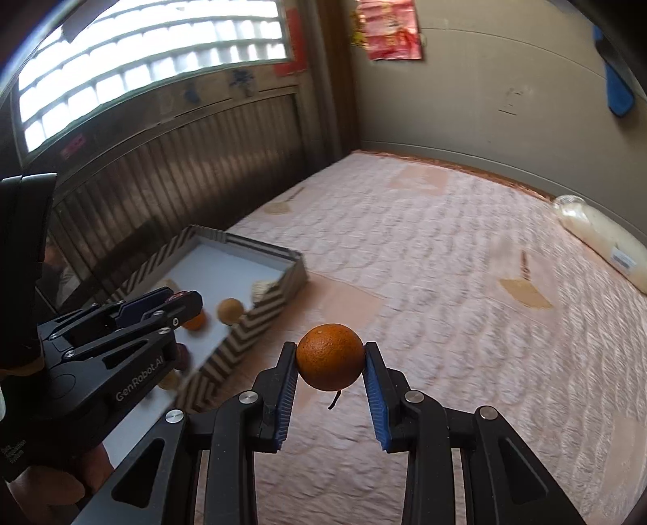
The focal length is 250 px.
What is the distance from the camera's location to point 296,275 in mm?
246

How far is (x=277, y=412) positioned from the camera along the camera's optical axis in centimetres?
7.2

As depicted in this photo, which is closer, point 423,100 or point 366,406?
point 366,406

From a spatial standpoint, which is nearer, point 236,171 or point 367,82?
point 236,171

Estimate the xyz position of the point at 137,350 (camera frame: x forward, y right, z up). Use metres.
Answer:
(0.084, -0.083, -0.028)

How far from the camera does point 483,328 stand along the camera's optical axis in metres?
0.196

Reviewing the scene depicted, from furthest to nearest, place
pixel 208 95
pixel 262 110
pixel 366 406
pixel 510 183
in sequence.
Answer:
pixel 262 110, pixel 510 183, pixel 208 95, pixel 366 406

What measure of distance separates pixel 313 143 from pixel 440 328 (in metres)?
0.631

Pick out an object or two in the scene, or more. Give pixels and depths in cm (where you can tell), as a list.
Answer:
- bagged white radish [599,238]
- box [267,309]: 22.0 cm

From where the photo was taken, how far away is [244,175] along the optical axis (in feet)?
1.631

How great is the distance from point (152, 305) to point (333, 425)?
6.29 inches

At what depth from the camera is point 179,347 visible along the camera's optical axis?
20.4cm

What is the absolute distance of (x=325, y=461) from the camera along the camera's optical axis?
14.2 centimetres

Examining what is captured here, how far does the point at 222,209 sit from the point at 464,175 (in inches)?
20.49

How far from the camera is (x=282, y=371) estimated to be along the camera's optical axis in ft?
0.308

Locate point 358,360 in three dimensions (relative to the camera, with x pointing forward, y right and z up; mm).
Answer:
(106, 15, -32)

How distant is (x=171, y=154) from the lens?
1.115ft

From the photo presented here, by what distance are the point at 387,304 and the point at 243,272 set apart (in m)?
0.173
